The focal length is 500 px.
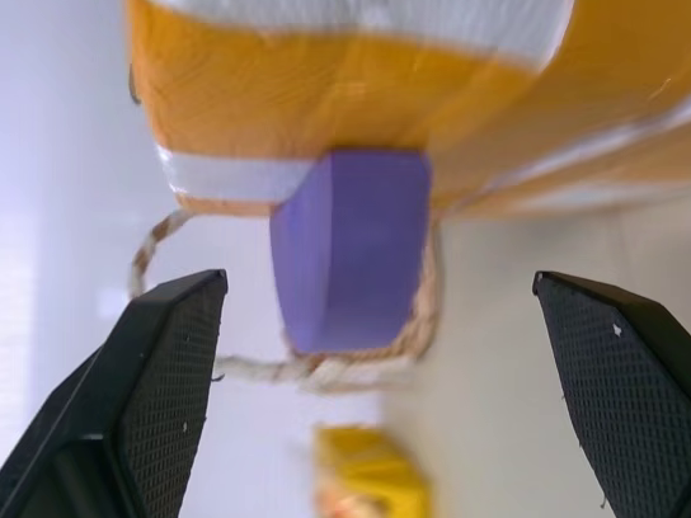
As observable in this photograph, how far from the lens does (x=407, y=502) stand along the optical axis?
447 millimetres

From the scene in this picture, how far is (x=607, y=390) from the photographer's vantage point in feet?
0.27

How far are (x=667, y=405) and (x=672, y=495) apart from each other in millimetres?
12

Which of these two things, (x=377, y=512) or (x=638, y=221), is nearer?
(x=638, y=221)

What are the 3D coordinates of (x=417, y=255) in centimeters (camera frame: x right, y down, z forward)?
(1.4, -0.1, 9.9)

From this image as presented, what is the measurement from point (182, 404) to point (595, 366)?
0.07m

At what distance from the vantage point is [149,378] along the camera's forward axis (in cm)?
6.5

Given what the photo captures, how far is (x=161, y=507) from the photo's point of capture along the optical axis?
70 mm

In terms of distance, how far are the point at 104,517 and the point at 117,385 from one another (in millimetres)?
16

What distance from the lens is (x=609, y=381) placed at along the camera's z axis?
0.265 ft

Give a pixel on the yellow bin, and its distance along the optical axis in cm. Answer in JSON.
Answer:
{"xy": [375, 495], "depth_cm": 46.3}

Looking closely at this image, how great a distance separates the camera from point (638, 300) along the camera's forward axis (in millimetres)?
81

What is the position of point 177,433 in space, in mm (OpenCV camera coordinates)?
(-25, 26, 75)

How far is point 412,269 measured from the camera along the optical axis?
0.10 metres

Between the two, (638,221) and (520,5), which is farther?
(638,221)

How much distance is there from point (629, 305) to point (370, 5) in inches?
2.34

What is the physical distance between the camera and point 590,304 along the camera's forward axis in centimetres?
8.7

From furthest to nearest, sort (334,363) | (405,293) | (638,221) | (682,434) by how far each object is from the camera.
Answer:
(334,363) > (638,221) > (405,293) > (682,434)
